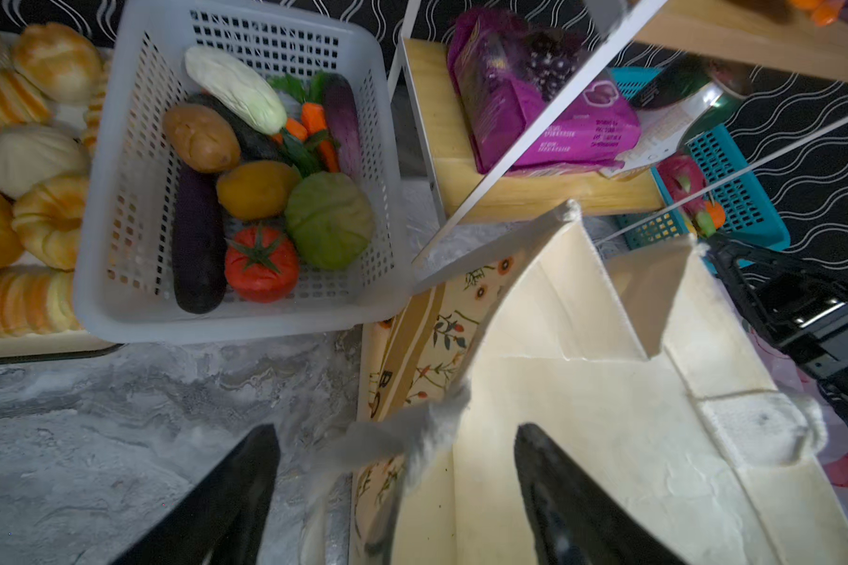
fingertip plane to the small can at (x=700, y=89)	0.224m
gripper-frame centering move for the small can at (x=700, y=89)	0.249m right, 0.091m up
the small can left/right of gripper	right
